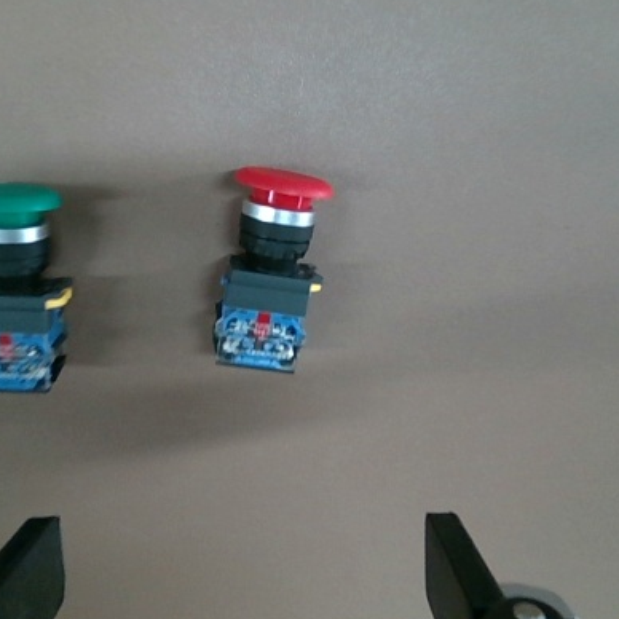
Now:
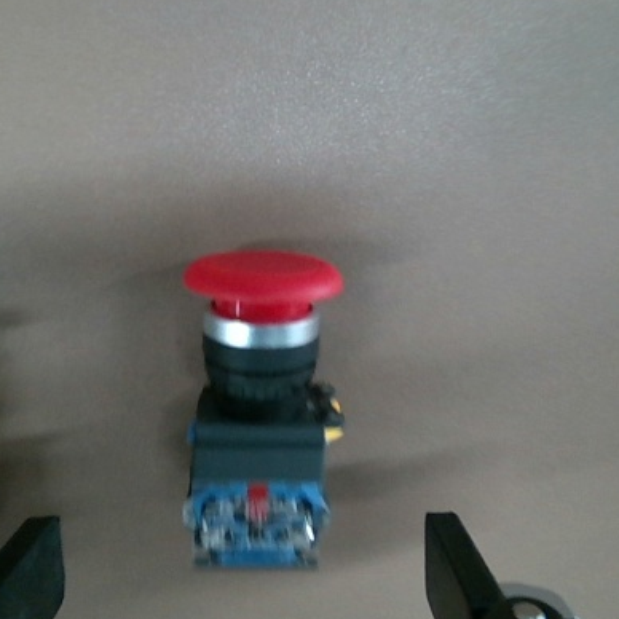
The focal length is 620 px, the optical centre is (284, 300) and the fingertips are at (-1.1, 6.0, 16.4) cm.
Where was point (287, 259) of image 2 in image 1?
[299, 174]
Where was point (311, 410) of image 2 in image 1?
[302, 274]
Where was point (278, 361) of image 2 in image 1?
[289, 234]
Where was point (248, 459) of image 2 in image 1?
[261, 295]
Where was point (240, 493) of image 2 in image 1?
[252, 317]
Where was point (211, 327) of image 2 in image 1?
[248, 209]
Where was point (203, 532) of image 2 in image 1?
[226, 339]
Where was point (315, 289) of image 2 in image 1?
[317, 192]
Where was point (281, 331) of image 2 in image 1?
[293, 215]
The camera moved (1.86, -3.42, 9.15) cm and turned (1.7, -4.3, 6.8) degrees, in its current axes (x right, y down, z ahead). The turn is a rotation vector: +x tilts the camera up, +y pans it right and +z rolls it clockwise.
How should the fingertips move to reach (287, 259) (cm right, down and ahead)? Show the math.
Same point in image 1: (299, 174)
Lens distortion: small
Without the rotation = (299, 174) rotated by (-1.7, 4.3, -6.8) degrees = (331, 189)
Shift in y = 189 - 259 = -70 px
Pixels from centre = 189 - 300 = -111 px
Depth = (focal length * move down - pixels from centre * move ahead) / shift = (620 * (-3.42) - (-111) * 9.15) / (-70) = (-2120.4 - (-1015.65)) / (-70) = -1104.75 / (-70) = 15.8 cm
Right of the camera = (x - centre x) * depth / focal length = (287 - 284) * 15.8 / 620 = 0.1 cm
Down from the camera = (y - centre y) * depth / focal length = (259 - 300) * 15.8 / 620 = -1.0 cm
From the fingertips = (right, down, depth) - fingertips = (0.1, -1.0, 15.8) - (-1.1, 6.0, 16.4) = (1.2, -7.0, -0.6) cm
Would closing now pinch that exact spot? no
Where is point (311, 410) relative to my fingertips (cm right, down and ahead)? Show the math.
Same point in image 1: (302, 274)
Lens distortion: small
Without the rotation = (302, 274) rotated by (-1.7, 4.3, -6.8) degrees = (346, 288)
Shift in y = 288 - 410 = -122 px
Pixels from centre = 288 - 300 = -12 px
Depth = (focal length * move down - pixels from centre * move ahead) / shift = (620 * (-3.42) - (-12) * 9.15) / (-122) = (-2120.4 - (-109.8)) / (-122) = -2010.6 / (-122) = 16.5 cm
Right of the camera = (x - centre x) * depth / focal length = (311 - 284) * 16.5 / 620 = 0.7 cm
Down from the camera = (y - centre y) * depth / focal length = (410 - 300) * 16.5 / 620 = 2.9 cm
From the fingertips = (right, down, depth) - fingertips = (0.7, 2.9, 16.5) - (-1.1, 6.0, 16.4) = (1.8, -3.1, 0.1) cm
Would closing now pinch that exact spot? no
